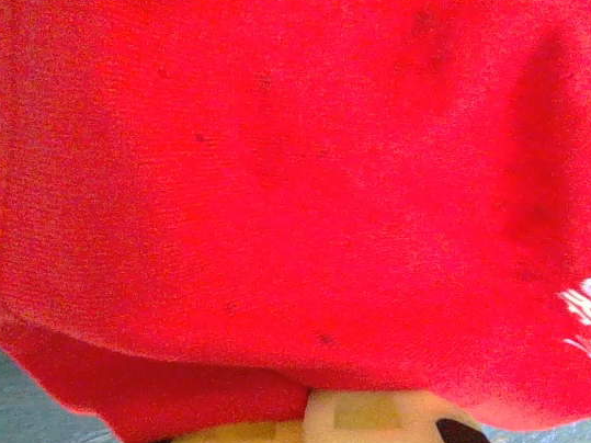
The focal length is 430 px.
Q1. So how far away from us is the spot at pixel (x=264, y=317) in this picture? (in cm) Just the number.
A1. 7.0

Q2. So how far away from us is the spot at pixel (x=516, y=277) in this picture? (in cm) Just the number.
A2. 8.9

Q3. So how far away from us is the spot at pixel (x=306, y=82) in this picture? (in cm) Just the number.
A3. 6.5

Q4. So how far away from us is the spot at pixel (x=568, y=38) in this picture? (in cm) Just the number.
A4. 6.7

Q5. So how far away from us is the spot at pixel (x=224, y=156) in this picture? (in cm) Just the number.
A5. 6.4

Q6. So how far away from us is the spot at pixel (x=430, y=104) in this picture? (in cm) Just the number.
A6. 7.0

